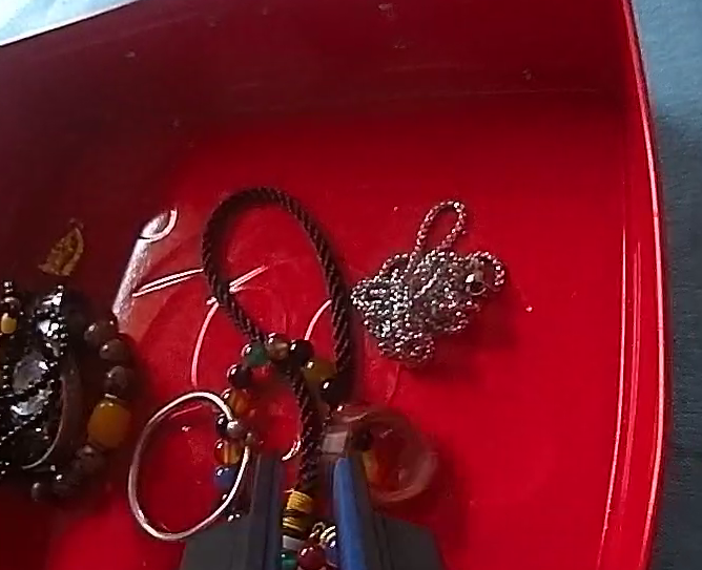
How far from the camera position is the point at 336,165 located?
225 millimetres

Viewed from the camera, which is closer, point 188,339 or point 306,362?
point 306,362

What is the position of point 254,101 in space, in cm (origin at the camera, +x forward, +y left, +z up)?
(23.4, 3.5, 6.9)

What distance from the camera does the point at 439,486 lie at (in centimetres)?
16.6

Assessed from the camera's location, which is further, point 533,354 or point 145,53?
point 145,53

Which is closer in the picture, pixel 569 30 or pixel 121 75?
pixel 569 30

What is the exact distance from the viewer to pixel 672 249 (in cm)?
17.2

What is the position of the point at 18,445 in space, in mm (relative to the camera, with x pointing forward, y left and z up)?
(197, 115, -55)

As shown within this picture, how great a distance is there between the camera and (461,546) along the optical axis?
157 mm

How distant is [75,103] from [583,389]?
0.742ft

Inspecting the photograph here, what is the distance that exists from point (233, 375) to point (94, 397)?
53 mm

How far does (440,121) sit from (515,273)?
0.208 feet

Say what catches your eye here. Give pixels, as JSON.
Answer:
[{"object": "silver bangle", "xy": [132, 485]}, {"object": "amber ring", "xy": [394, 459]}, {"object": "red tray", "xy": [641, 118]}, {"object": "black bead strand", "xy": [37, 401]}, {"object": "silver ball chain", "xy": [426, 296]}]

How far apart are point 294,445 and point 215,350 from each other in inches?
1.78

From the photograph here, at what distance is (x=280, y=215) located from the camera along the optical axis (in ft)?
0.733

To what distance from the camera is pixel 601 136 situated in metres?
0.194

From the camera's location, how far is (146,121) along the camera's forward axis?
0.834 ft

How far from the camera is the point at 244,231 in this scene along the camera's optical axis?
0.226 metres
